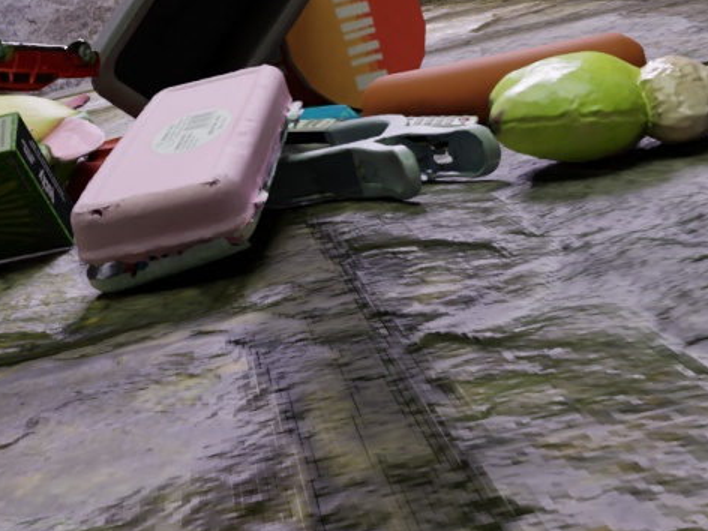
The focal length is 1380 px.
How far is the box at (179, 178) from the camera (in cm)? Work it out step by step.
Endpoints: (71, 213), (283, 144)
Real size ≈ 10.2 cm
Apparent size = √((283 − 71)² + (213 − 144)²) = 223 px
Distance = focal length × real size ÷ apparent size = 1380 × 10.2 ÷ 223 = 63.1 cm
